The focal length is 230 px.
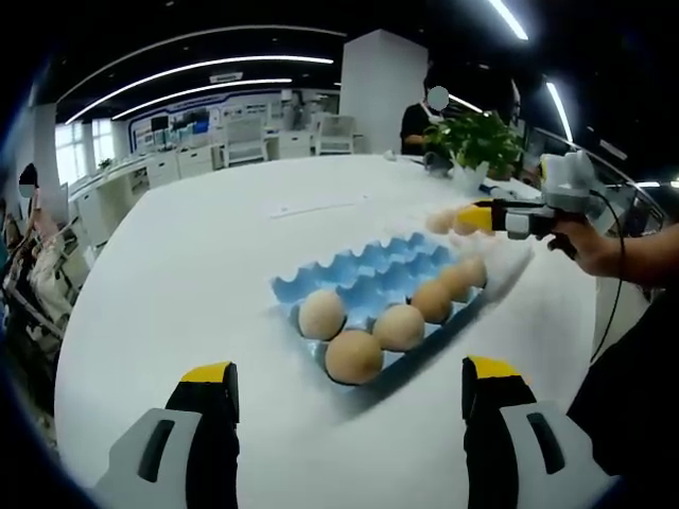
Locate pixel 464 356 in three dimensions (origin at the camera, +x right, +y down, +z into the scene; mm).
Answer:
(123, 102, 196)

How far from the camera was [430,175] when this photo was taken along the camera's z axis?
0.856 metres

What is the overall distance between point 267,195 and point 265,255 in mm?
268

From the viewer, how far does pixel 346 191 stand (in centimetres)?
57.6

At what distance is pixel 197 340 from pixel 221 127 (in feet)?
9.234

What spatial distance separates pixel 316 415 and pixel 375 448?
5.5cm

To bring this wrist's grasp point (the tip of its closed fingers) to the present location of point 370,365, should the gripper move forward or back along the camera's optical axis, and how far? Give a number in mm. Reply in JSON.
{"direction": "forward", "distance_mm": 20}

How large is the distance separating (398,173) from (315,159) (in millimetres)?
378

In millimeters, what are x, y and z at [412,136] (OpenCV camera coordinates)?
(442, -824, 1309)

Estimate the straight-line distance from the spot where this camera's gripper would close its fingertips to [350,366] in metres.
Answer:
0.028

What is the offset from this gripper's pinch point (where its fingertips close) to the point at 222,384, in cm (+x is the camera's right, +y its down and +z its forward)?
(-5.2, 0.4, -4.8)

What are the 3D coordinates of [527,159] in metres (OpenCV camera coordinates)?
(4.489, -2.458, 3.798)

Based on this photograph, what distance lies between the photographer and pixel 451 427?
135mm

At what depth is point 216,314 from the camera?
0.733 feet

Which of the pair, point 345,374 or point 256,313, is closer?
point 345,374

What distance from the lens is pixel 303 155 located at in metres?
2.433

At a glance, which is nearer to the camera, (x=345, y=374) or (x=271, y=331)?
(x=345, y=374)

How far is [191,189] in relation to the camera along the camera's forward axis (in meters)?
0.602

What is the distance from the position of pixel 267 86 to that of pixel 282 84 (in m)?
0.416

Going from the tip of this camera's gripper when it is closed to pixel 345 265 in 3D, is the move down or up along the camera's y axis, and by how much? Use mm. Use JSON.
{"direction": "up", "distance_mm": 42}

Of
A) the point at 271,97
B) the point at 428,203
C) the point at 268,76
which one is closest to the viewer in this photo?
the point at 428,203

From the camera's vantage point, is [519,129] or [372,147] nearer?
[519,129]

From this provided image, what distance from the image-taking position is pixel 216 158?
1.986 metres

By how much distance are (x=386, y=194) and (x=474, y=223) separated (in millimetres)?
354

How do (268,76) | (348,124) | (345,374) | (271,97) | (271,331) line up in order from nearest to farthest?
1. (345,374)
2. (271,331)
3. (348,124)
4. (268,76)
5. (271,97)

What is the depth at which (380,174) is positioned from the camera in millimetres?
767

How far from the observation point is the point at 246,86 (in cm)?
433.5
